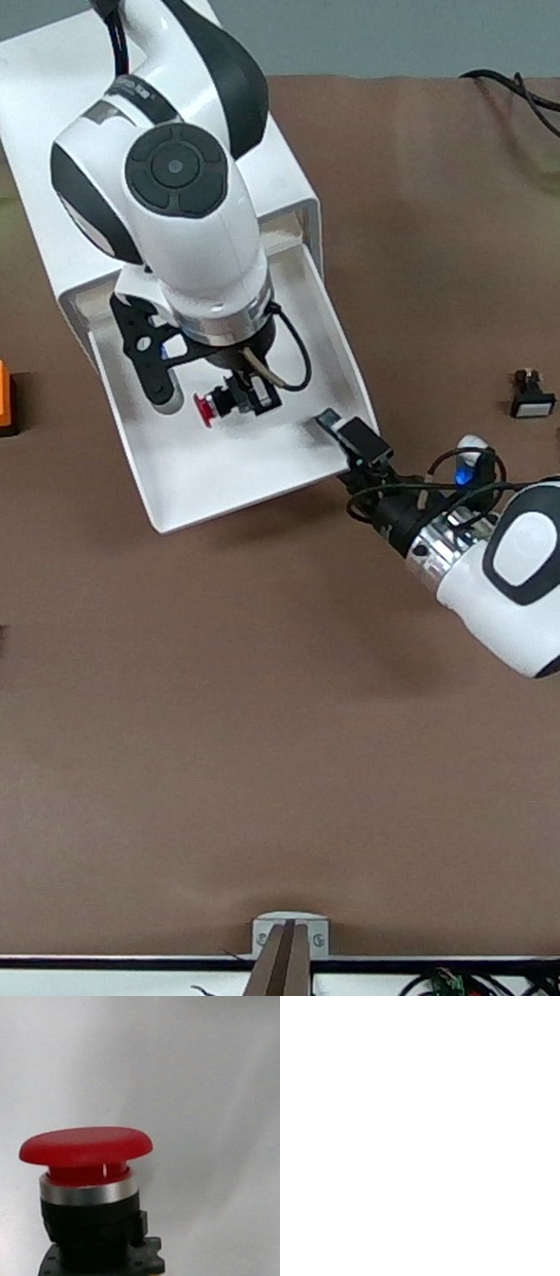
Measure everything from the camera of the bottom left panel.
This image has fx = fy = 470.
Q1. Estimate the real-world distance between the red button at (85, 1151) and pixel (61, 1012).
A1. 10.3 centimetres

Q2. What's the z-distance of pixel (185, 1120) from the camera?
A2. 22.3 centimetres

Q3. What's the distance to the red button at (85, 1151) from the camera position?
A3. 13.3 centimetres

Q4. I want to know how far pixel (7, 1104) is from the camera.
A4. 22.0 centimetres

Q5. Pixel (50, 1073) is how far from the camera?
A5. 21.8 centimetres

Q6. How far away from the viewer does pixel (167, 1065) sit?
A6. 21.8 centimetres

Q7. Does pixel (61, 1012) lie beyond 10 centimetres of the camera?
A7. yep

